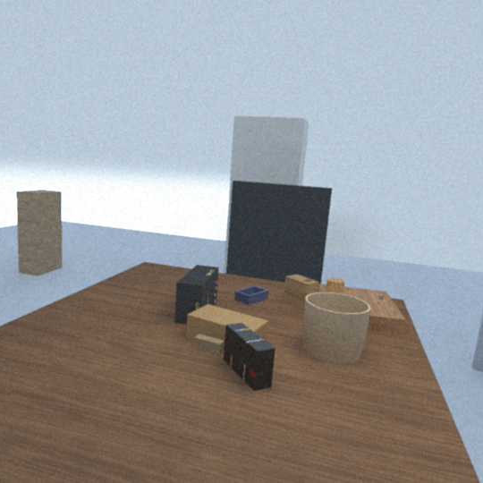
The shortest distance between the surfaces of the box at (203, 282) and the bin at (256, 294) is 49 mm.
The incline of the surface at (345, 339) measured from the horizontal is 87°.
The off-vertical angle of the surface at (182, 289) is 0°.
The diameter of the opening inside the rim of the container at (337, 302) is 107 mm.
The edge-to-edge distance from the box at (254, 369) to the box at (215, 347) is 16 mm.
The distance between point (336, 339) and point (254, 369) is 178 mm.
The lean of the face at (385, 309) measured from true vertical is 90°.
